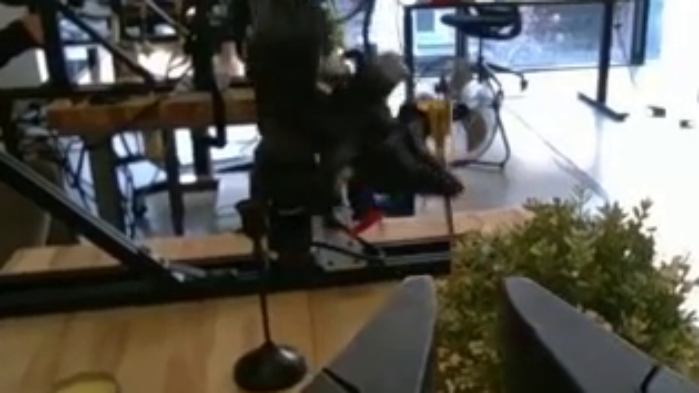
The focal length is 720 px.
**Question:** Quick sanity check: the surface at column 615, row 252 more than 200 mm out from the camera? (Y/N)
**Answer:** Y

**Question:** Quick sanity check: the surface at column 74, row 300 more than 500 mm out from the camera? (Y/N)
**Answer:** Y

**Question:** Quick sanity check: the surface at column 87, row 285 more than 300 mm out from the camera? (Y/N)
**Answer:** Y

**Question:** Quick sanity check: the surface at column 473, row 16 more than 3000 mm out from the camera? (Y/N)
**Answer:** Y

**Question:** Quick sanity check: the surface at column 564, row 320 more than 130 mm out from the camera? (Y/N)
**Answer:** N

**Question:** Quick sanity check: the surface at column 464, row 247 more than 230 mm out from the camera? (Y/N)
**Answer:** Y

